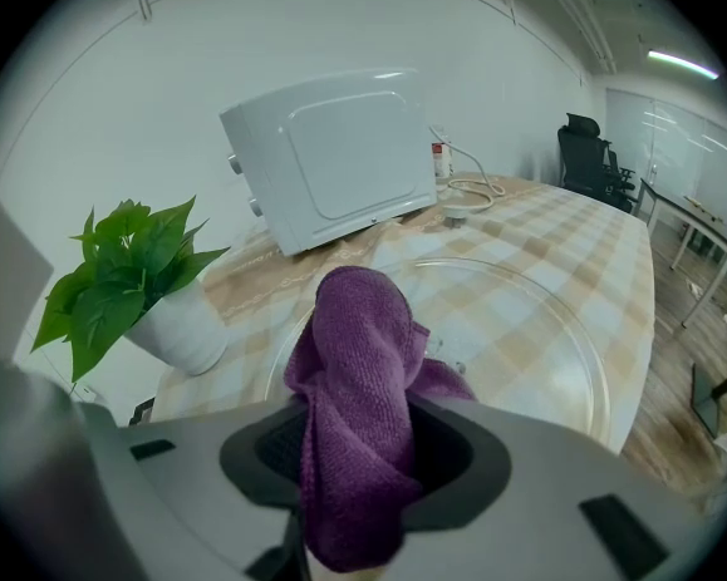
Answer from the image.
Between pixel (235, 363) and pixel (268, 187), the one more in the foreground is pixel (235, 363).
Along the camera's viewing axis, the cloth near (357, 415) is 0.066 m out.
As far as I can tell, pixel (259, 364) is 0.164 m from the camera.
Of the pair pixel (406, 454) and pixel (471, 458), the one farther out is pixel (406, 454).
The distance from the camera to pixel (235, 321) comes out to 0.233 m.
